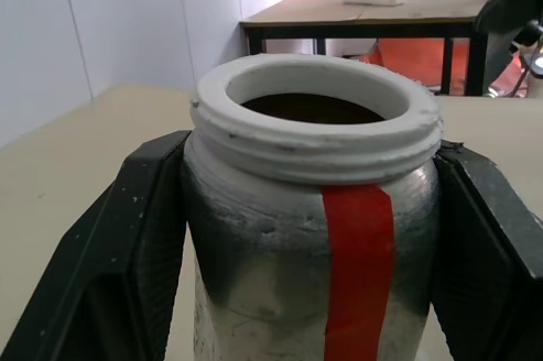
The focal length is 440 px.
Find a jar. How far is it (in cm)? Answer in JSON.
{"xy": [315, 217], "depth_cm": 6.4}
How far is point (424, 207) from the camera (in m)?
0.070
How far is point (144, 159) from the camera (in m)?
0.078
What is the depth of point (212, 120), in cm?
6.8
